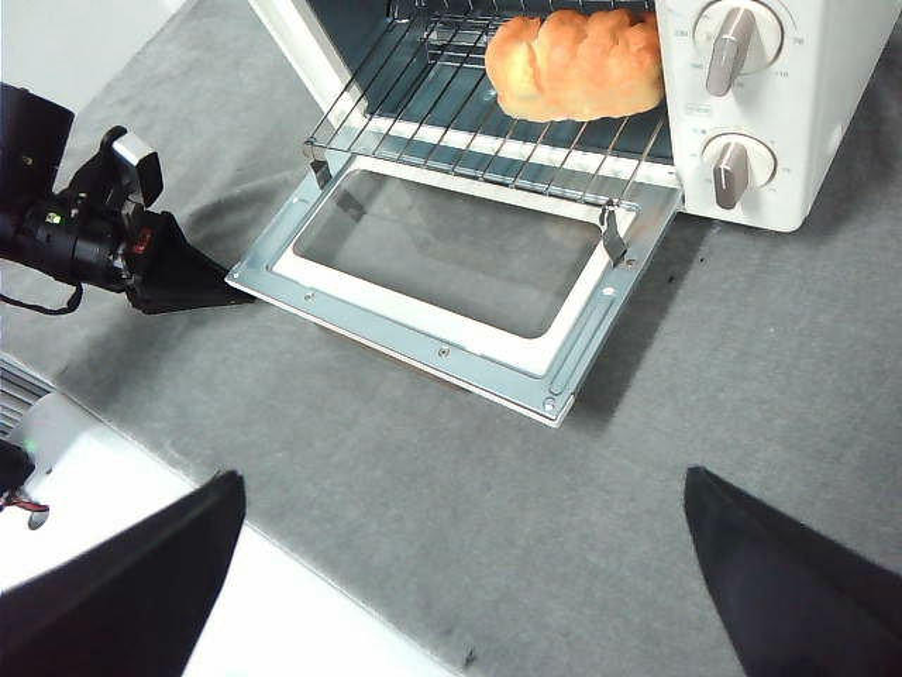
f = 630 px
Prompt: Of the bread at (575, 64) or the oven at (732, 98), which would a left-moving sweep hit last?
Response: The bread

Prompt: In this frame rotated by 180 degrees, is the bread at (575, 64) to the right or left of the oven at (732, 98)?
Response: Right

